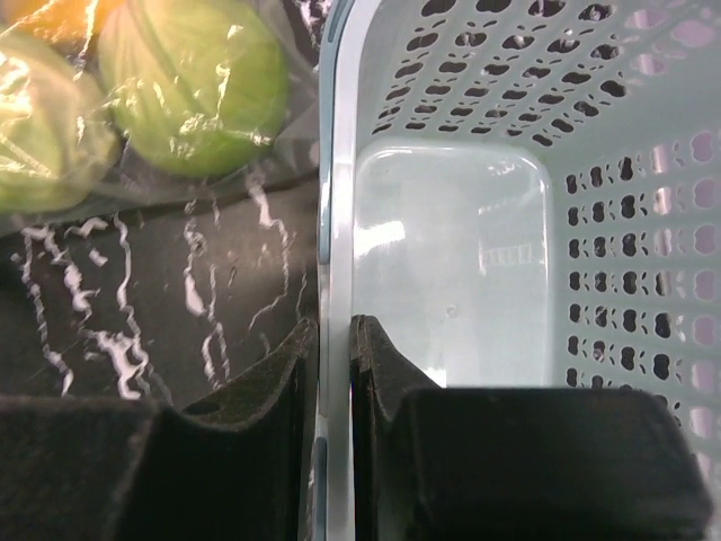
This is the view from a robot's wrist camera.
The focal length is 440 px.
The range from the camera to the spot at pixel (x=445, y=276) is 29 centimetres.
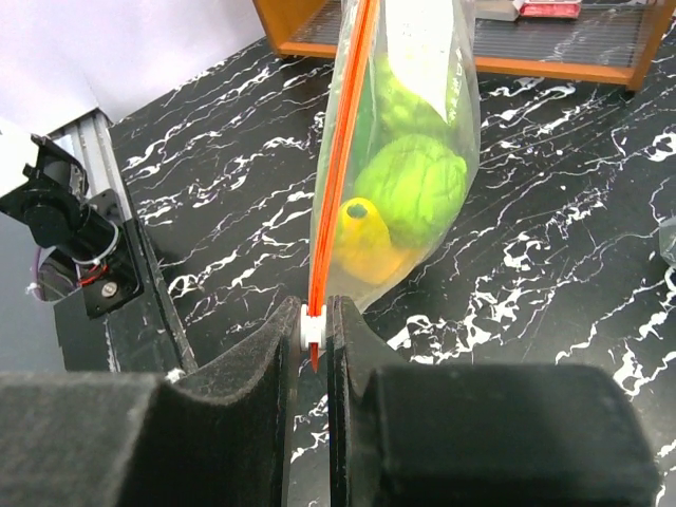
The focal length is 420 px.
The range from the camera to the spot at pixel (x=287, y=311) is 12 centimetres.
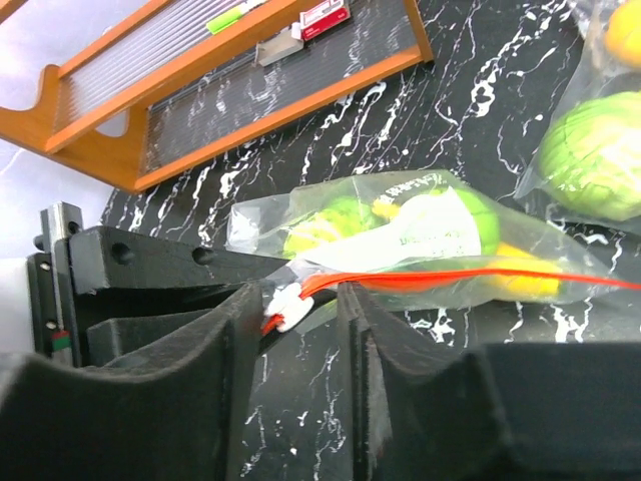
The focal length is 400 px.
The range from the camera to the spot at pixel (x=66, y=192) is 65 centimetres.
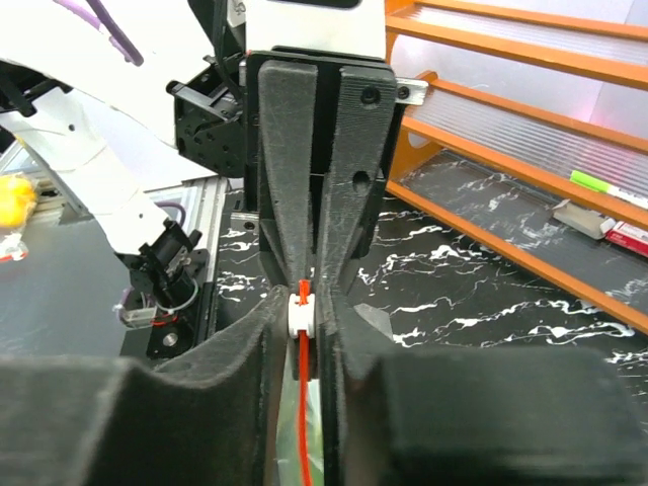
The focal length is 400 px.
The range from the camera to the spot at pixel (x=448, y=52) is 66 centimetres.
